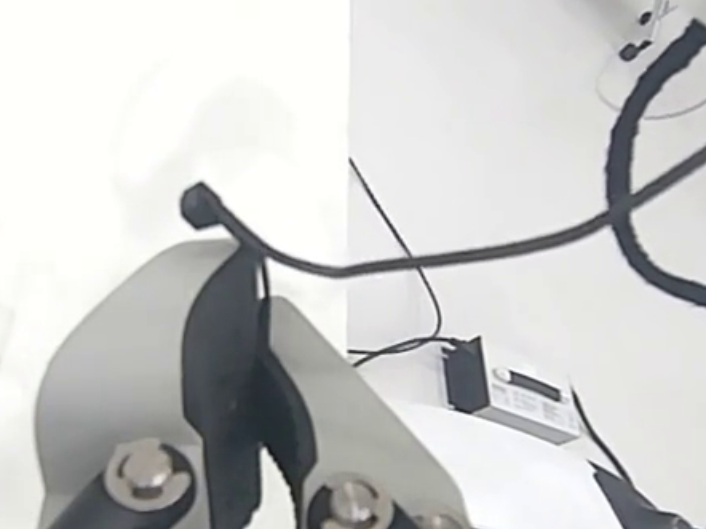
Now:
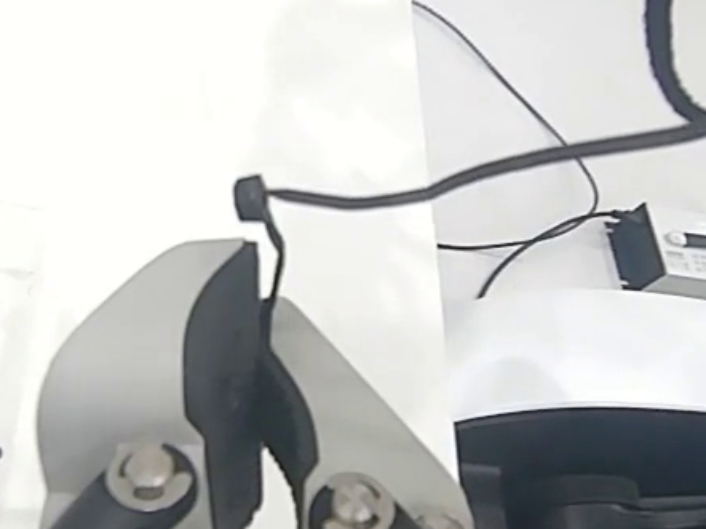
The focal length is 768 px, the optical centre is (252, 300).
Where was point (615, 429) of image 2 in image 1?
out of view
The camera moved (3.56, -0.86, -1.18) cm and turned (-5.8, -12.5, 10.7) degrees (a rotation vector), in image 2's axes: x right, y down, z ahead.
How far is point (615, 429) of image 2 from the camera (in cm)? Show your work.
In image 1: out of view, so can't triangulate
Depth: about 67.7 cm
